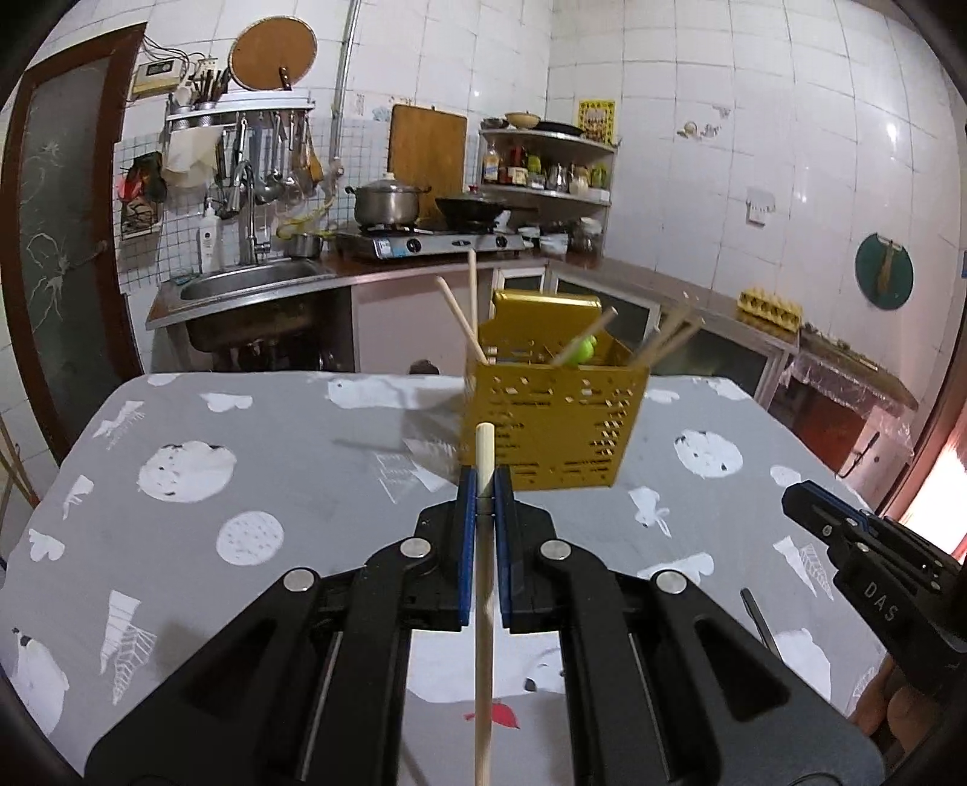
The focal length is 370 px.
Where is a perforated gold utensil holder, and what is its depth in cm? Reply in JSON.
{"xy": [556, 424], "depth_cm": 30.7}
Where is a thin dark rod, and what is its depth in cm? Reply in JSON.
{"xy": [759, 623], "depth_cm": 19.5}
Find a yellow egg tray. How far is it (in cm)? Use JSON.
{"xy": [771, 306], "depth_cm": 113.8}
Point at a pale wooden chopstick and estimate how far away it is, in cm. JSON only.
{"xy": [484, 605], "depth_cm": 10.4}
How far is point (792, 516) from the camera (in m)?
0.137
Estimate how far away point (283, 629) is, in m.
0.049
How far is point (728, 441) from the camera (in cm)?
43.1
